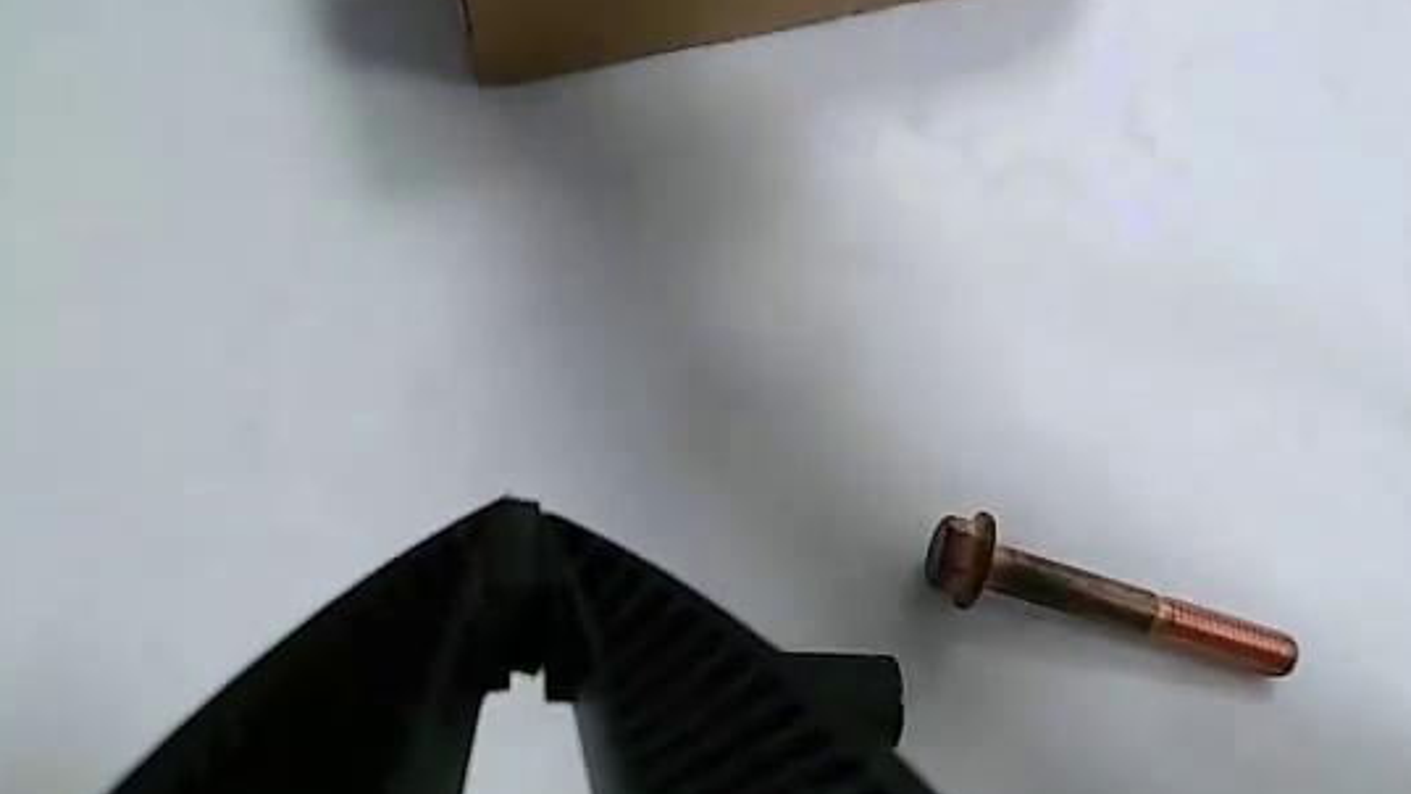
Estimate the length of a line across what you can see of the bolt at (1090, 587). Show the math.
Actual size: about 7.3 cm
Edges: (927, 549), (1285, 634)
Size in pixels = sqrt((1285 - 927)^2 + (634 - 549)^2) = 368 px
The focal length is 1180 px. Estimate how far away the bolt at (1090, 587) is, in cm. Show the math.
Depth = focal length * actual size / size in pixels = 1180 * 7.3 / 368 = 23.4 cm
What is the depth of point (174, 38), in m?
0.339
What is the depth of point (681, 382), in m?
0.281
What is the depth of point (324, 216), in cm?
30.7
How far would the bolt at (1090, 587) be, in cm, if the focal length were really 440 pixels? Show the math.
Depth = focal length * actual size / size in pixels = 440 * 7.3 / 368 = 8.7 cm
